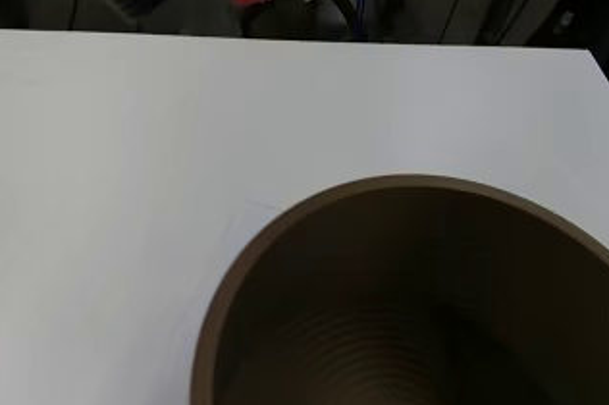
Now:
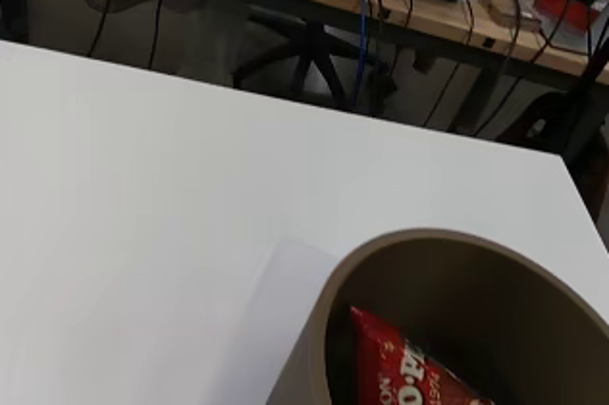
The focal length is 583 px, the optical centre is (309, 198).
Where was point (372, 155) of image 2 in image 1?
[368, 86]
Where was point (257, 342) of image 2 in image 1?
hidden
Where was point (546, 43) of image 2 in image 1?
out of view
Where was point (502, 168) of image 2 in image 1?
[523, 76]
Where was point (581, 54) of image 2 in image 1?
out of view
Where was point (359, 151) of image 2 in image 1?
[352, 85]
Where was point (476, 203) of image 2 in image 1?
[495, 122]
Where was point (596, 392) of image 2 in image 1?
out of view
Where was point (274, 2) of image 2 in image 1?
out of view
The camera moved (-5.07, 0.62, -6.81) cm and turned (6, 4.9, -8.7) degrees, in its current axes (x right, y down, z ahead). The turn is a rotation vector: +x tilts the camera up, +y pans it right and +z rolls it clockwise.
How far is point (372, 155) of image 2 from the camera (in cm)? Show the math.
Match in image 1: (368, 86)
Lens distortion: small
Without the rotation = (368, 86) rotated by (-6, -4.9, 8.7) degrees = (329, 155)
Shift in x = 329 - 372 = -43 px
Pixels from centre = 329 - 309 = 20 px
Depth = (focal length × move right - pixels from centre × move ahead) / shift = (583 × (-5.07) - 20 × (-6.81)) / (-43) = (-2955.81 - (-136.2)) / (-43) = -2819.61 / (-43) = 65.6 cm
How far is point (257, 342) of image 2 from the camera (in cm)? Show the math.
Match in image 1: hidden, so can't triangulate
Estimated depth ≈ 45.4 cm
